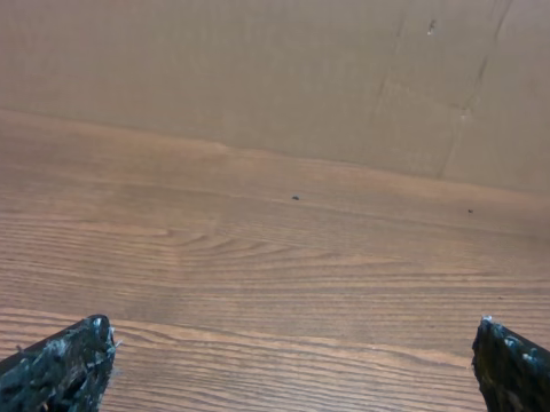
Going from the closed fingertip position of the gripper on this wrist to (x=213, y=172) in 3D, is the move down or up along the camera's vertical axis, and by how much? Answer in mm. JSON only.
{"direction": "up", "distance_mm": 81}

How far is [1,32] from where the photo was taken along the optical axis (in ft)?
1.83

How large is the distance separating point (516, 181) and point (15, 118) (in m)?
0.83

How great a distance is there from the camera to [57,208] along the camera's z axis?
1.335 ft

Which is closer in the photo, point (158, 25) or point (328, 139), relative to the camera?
point (158, 25)

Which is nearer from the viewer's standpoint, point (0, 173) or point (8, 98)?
point (0, 173)

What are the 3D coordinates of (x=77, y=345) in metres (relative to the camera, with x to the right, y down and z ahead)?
(-0.043, 0.030, 0.083)

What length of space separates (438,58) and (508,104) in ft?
0.47

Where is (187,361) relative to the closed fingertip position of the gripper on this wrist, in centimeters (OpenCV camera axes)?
(-6.8, 7.8, 17.7)

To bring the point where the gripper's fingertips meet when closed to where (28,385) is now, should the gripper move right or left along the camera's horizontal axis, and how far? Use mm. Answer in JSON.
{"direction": "left", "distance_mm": 50}

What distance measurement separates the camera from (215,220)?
16.89 inches

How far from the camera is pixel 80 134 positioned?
1.869ft

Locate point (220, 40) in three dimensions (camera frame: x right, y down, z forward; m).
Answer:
(-0.078, -0.241, 0.547)

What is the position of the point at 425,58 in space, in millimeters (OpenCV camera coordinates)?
(228, -223, 546)

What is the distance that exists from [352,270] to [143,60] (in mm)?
436

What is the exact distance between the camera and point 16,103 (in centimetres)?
60.6

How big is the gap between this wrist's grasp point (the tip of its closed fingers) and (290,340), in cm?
21.7

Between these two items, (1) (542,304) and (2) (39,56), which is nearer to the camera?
(1) (542,304)

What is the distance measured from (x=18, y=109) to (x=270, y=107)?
0.40 metres

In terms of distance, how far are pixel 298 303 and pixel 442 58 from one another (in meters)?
0.44

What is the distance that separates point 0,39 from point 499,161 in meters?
0.81

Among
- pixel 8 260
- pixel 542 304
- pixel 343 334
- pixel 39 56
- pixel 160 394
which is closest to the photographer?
pixel 160 394

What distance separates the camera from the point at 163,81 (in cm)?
57.9

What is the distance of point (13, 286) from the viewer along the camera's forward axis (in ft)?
1.02

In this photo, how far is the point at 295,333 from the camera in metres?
0.31

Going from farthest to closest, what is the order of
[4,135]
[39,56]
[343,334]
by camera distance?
[39,56], [4,135], [343,334]

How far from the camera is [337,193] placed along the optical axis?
0.53 metres
